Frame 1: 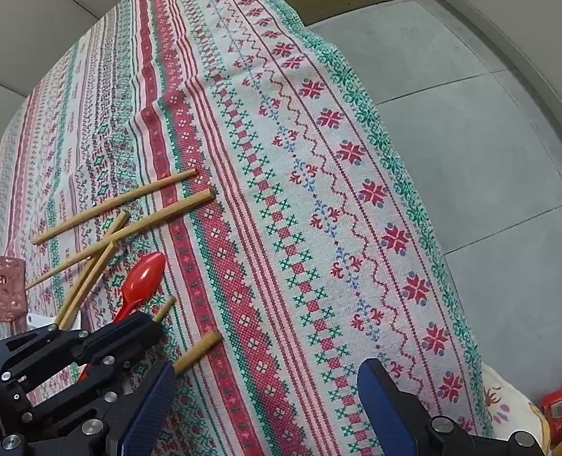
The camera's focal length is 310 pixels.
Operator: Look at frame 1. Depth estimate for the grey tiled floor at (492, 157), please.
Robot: Around 44.5 cm
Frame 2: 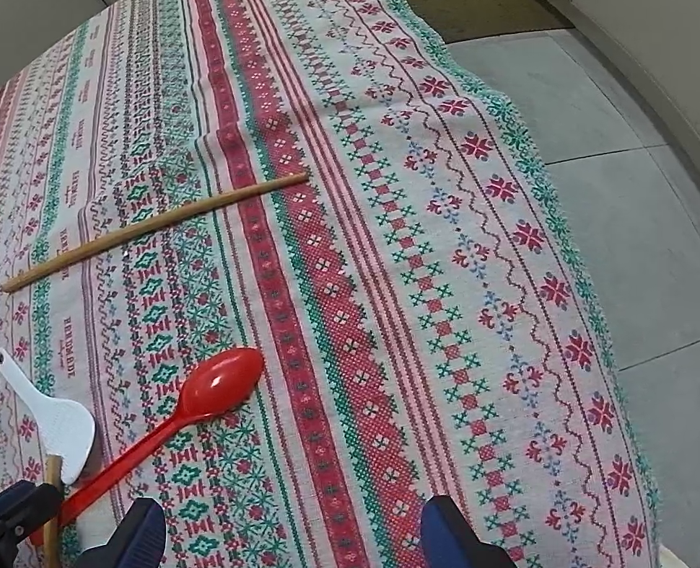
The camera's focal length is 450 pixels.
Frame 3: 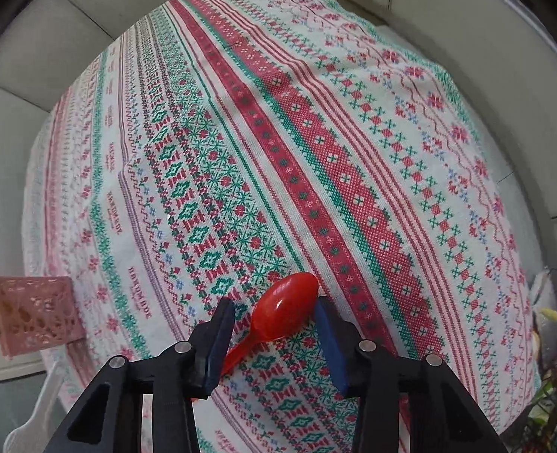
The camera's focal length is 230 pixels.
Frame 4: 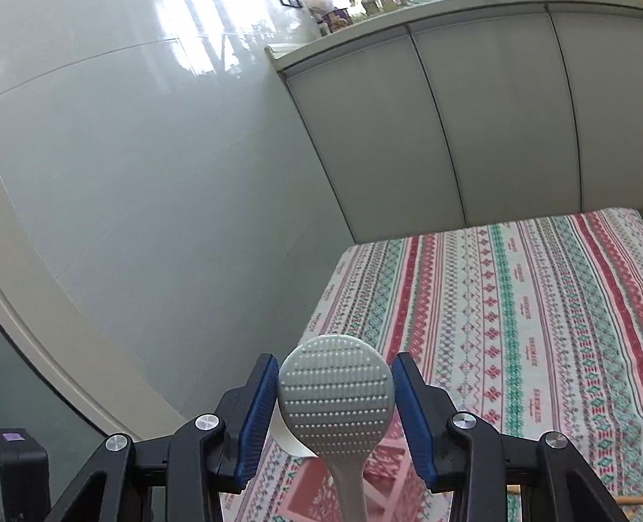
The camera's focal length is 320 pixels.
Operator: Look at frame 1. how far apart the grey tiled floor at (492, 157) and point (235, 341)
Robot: Around 52.3 cm
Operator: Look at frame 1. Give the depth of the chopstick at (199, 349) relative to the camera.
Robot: Around 17.7 cm
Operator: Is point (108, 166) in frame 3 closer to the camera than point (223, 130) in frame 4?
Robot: Yes
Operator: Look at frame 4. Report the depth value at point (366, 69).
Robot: Around 77.5 cm
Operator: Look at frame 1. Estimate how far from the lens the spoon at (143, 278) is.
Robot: Around 20.2 cm
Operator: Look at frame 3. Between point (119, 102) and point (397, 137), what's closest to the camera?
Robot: Point (397, 137)
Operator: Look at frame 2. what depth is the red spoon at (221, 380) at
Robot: Around 19.6 cm
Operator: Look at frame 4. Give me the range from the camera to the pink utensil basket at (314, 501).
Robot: Around 18.9 cm
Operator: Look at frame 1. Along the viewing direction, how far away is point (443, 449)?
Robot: Around 5.3 cm
